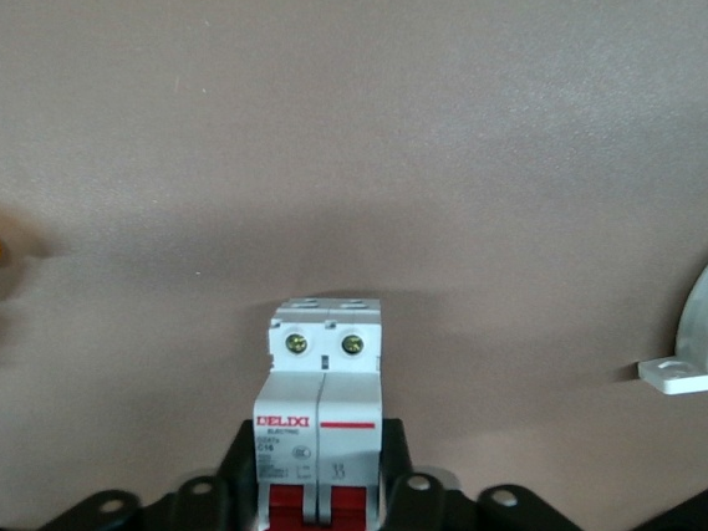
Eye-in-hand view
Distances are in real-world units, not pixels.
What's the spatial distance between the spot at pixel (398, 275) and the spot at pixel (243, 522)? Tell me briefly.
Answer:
0.102 m or so.
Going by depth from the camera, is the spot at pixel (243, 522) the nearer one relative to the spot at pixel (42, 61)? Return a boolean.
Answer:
True
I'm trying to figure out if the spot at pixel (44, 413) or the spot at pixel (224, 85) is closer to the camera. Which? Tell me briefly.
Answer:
The spot at pixel (224, 85), it seems.
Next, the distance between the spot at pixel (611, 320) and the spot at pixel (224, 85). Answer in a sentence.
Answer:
The distance is about 0.174 m.
